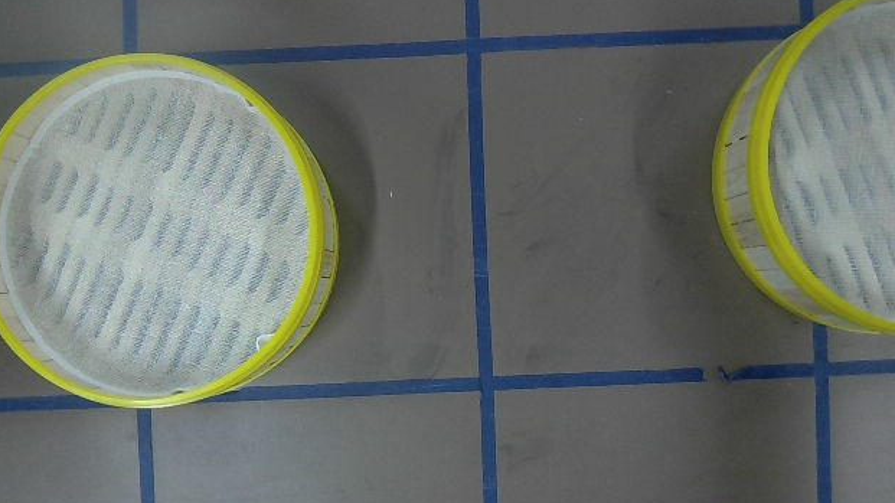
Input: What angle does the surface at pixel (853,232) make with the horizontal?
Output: approximately 4 deg
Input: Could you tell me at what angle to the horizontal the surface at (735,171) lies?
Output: approximately 89 deg
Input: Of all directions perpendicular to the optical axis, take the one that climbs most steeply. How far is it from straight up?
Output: approximately 87 deg
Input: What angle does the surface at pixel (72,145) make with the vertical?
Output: approximately 73 deg
